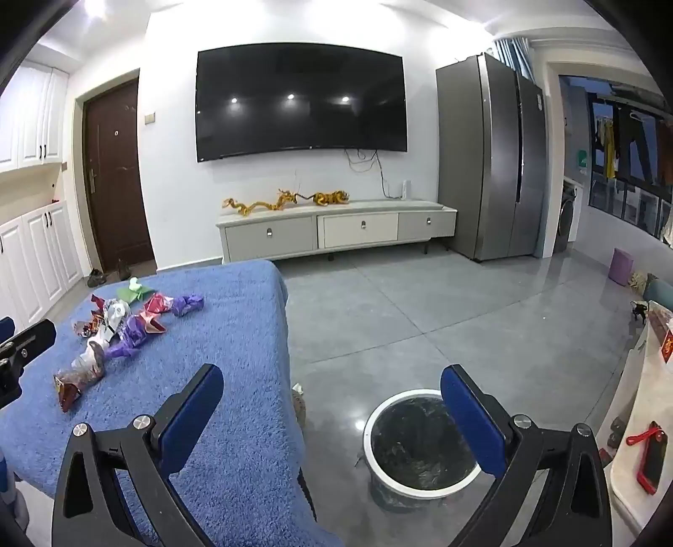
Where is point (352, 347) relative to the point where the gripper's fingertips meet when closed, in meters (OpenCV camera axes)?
(0.081, 0.191, 0.925)

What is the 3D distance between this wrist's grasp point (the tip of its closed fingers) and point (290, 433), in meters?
0.162

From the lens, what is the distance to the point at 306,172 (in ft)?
5.640

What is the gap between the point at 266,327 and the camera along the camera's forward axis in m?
0.385

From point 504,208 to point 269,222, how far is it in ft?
5.895

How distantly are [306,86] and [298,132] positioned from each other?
0.370 m

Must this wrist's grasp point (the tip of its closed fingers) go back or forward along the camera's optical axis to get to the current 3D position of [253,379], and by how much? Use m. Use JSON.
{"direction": "forward", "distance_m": 0.161}

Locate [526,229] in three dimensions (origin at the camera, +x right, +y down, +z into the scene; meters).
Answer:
(1.788, -0.589, 1.837)

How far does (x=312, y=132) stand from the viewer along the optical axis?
1544mm

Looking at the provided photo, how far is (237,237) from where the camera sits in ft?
4.936

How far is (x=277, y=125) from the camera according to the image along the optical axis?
145.0 centimetres

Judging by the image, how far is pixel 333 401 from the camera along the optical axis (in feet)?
2.650

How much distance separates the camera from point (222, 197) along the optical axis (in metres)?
1.617

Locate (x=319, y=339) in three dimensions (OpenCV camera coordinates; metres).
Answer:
(-0.055, 0.201, 1.108)

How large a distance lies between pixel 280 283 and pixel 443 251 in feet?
6.247

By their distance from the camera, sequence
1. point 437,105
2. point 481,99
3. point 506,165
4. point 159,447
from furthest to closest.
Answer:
point 437,105
point 506,165
point 481,99
point 159,447

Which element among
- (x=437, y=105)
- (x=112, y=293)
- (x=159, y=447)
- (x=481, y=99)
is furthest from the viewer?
(x=437, y=105)

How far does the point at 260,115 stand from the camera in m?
1.378

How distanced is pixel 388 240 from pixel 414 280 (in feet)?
1.366

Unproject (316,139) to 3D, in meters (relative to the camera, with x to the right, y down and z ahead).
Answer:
(-0.112, -1.068, 1.577)

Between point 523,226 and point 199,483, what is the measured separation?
102.52 inches

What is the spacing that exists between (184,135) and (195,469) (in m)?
1.913

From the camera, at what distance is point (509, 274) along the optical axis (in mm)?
1685

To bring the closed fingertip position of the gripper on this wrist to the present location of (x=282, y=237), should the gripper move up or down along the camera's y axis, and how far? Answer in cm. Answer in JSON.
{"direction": "up", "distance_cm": 38.8}

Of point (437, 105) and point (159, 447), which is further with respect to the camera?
point (437, 105)

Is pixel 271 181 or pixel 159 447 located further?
pixel 271 181

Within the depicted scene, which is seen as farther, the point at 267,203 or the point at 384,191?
the point at 384,191
